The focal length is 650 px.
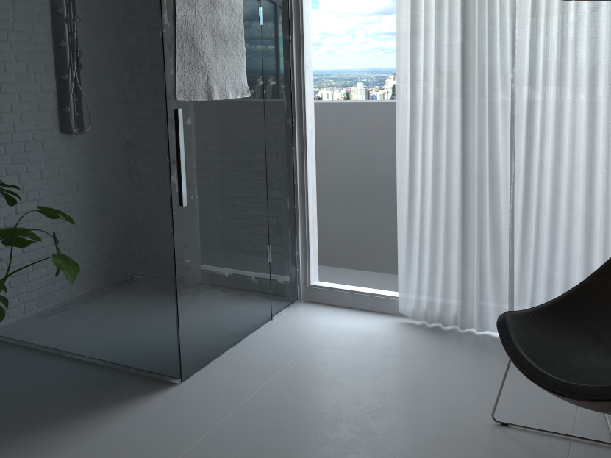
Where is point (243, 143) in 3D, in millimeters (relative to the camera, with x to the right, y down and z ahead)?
(-325, -448, 3383)

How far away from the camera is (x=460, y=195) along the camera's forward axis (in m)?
3.46

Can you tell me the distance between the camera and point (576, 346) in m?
2.61

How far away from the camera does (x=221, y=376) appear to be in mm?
3161

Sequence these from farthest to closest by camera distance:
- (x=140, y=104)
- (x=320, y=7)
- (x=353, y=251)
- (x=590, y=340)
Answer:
1. (x=353, y=251)
2. (x=320, y=7)
3. (x=140, y=104)
4. (x=590, y=340)

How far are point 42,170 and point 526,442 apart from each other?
2.51 m

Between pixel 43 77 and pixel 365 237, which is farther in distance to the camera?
pixel 365 237

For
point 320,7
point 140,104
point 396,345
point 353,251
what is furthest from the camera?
point 353,251

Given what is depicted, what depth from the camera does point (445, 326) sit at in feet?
11.9

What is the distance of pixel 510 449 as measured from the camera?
99.8 inches

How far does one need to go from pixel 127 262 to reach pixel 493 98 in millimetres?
1971

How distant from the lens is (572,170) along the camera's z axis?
3153mm

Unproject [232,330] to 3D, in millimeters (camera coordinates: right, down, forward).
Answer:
(-380, 523, 3460)

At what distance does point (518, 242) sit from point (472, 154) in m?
0.51

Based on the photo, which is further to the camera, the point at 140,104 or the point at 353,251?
the point at 353,251

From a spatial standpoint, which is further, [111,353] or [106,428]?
[111,353]

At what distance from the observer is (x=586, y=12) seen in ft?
9.86

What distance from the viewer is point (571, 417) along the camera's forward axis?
2.74m

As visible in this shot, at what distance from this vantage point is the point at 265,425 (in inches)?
108

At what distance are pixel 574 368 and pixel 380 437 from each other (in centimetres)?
78

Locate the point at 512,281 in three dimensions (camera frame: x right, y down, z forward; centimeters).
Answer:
(107, 27, 343)

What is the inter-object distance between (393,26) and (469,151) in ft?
2.68

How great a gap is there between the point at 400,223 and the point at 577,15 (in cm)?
140
